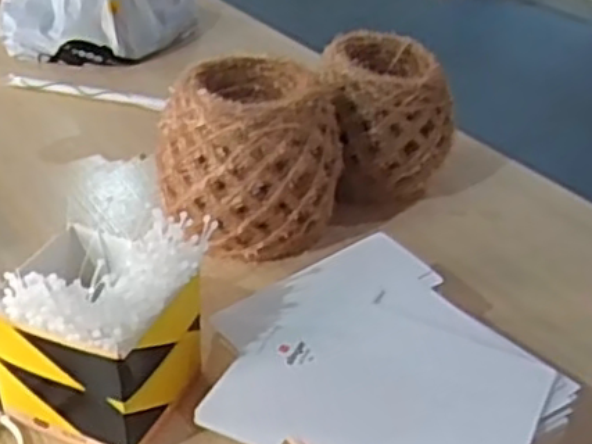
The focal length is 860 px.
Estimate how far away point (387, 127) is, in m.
0.740
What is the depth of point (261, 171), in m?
0.674
